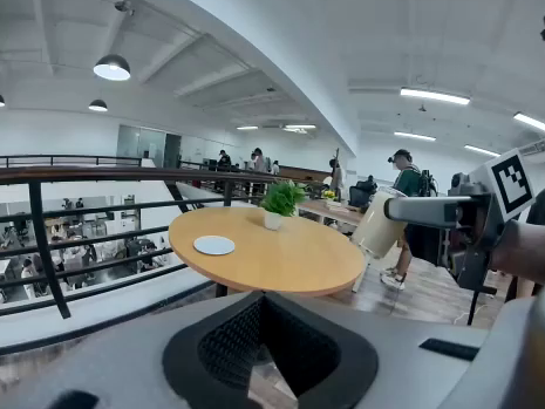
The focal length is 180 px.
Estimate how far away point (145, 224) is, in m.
4.952
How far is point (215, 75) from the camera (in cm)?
421.5
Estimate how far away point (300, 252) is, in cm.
72.7
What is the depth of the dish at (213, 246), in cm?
66.6
